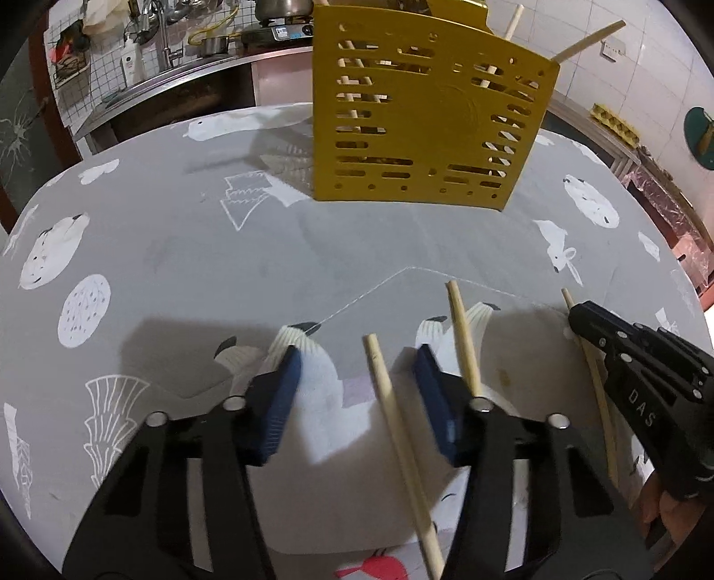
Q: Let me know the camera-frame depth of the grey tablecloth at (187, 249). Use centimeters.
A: 15.0cm.
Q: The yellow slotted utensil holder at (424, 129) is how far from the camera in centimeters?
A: 14.3cm.
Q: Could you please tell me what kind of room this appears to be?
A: A kitchen
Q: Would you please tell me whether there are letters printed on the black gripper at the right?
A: Yes, there are.
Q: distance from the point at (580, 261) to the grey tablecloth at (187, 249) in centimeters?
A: 29.1cm.
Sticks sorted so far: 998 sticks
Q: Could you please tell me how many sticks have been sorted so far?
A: So far, 998 sticks have been sorted.
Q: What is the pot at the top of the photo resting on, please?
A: A stove
